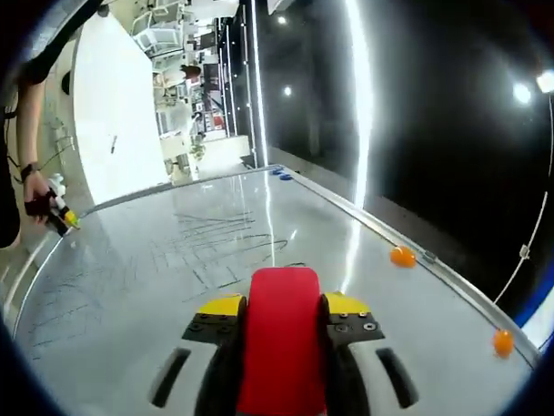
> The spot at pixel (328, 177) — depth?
~2571 millimetres.
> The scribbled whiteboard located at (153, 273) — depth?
~164 millimetres.
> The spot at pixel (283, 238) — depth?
~215 millimetres.
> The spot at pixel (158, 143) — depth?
~1336 millimetres.
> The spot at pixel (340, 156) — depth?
~2256 millimetres.
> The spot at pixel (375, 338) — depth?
~60 millimetres.
